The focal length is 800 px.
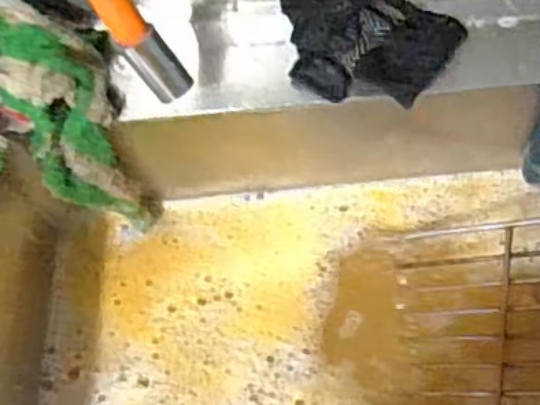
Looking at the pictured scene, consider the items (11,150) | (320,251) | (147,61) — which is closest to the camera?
(147,61)

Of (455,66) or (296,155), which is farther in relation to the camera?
(296,155)

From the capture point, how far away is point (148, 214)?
2.221 ft

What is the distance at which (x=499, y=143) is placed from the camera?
68.3 cm

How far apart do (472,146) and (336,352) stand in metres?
0.225

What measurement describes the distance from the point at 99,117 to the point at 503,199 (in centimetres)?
31.0

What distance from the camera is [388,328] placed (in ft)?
1.973

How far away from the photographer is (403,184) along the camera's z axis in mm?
654

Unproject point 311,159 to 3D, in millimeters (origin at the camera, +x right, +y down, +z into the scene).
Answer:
(37, -36, 699)

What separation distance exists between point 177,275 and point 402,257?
0.583 feet

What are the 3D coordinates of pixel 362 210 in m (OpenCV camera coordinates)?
(0.075, 0.007, 0.649)

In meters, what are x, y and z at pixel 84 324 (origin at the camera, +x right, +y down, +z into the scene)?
(-0.141, 0.095, 0.643)

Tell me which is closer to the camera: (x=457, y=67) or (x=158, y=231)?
(x=457, y=67)

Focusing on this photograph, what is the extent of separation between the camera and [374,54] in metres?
0.542

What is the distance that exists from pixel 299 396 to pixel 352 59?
24.3 cm

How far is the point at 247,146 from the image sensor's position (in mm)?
690

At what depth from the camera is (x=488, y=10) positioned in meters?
0.547

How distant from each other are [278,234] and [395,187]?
10.2 cm

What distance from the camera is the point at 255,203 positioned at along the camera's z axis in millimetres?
668

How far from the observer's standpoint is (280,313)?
0.620 m

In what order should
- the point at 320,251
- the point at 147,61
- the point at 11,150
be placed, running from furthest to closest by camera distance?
the point at 320,251, the point at 11,150, the point at 147,61

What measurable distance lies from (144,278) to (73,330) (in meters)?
0.066
